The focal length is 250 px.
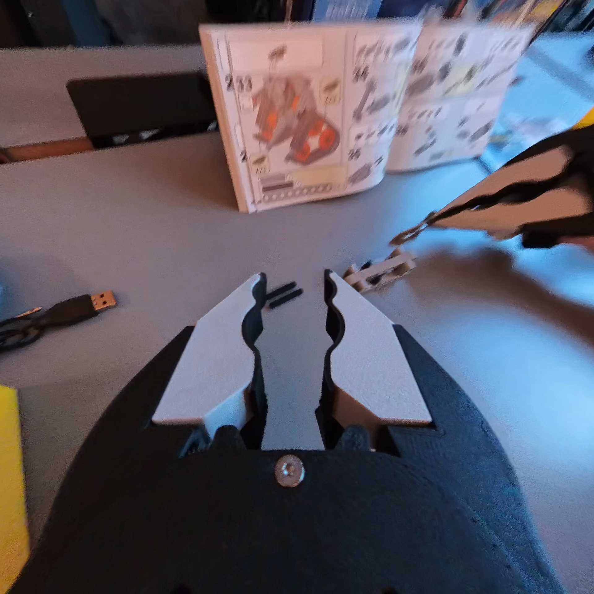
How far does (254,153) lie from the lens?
219 millimetres

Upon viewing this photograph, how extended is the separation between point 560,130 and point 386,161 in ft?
1.452

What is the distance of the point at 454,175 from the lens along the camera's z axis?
1.084 feet

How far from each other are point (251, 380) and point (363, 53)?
0.257 m

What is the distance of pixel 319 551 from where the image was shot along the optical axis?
0.041 m

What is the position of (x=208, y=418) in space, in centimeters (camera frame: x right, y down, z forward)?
(-2.3, 3.1, 6.4)

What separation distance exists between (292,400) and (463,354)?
157mm

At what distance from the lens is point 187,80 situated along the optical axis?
31.0 centimetres

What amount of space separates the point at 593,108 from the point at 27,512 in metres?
0.863

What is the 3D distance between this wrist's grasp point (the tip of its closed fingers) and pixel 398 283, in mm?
130

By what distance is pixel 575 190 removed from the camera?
20.7cm

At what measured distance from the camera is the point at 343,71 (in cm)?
20.1

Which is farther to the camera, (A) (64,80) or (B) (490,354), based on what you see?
(A) (64,80)

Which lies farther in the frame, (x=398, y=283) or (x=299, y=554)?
(x=398, y=283)

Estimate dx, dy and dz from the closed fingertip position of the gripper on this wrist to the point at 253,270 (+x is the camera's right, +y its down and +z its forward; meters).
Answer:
(-0.037, -0.009, 0.064)

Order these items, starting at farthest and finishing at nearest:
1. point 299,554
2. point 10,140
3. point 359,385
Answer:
point 10,140, point 359,385, point 299,554

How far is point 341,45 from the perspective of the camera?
7.50 inches

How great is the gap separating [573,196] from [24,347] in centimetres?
40.8

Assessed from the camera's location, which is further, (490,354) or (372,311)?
(490,354)

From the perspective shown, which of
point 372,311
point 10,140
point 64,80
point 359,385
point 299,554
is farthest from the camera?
point 64,80

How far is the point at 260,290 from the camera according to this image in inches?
4.87

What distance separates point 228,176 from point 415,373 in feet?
0.841

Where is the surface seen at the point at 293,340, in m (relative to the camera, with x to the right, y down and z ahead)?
(-0.003, 0.034, 0.197)

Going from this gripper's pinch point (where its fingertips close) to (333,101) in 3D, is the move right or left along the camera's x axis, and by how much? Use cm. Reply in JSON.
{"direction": "right", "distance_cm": 3.1}

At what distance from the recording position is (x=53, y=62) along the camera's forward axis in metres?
0.277

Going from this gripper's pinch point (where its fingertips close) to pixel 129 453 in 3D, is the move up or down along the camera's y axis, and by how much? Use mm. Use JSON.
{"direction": "down", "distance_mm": 50}

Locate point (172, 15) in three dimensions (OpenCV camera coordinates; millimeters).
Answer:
(-856, -1939, 1717)
